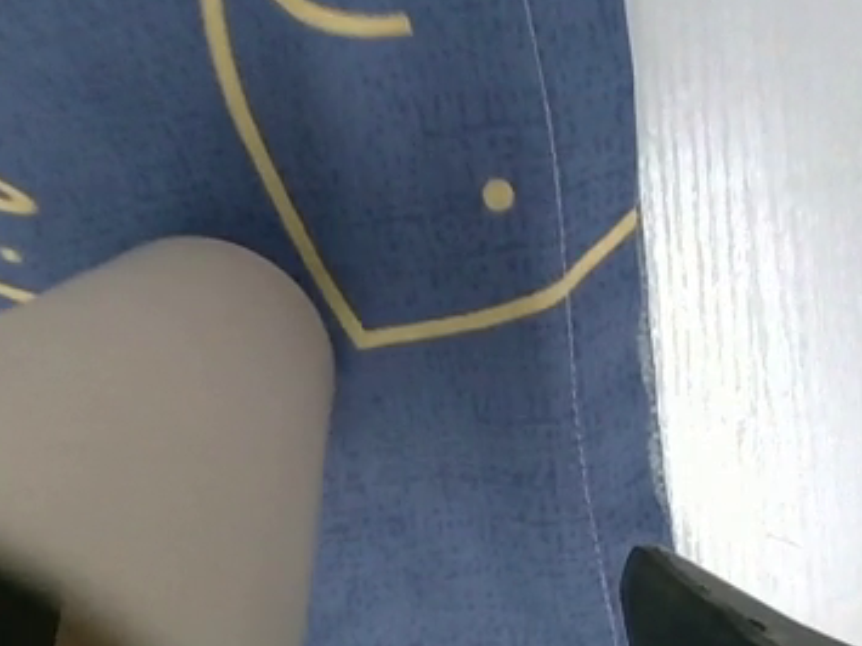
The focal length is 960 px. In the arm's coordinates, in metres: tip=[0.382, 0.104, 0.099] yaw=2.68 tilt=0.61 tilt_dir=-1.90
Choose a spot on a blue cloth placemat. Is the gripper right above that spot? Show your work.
Blue cloth placemat: at (338, 59)
Spot straight below the gripper: (371, 431)
Offset right in the image ≈ -0.007 m
Offset up in the image ≈ 0.081 m
Image right, in the arm's axes = (cos(yaw), sin(yaw)) = (cos(2.68), sin(2.68)) = (-0.895, 0.445)
Image up, in the arm's axes = (-sin(yaw), cos(yaw)) = (-0.445, -0.895)
Move = offset right × image right + offset up × image up = -0.007 × (-0.895, 0.445) + 0.081 × (-0.445, -0.895) = (-0.030, -0.076) m
New position = tip + move = (0.382, 0.104) + (-0.030, -0.076) = (0.352, 0.028) m
Length of the move = √((-0.030)² + (-0.076)²) = 0.082 m
Lined up (within 0.02 m)? 0.082 ≥ 0.02, so no
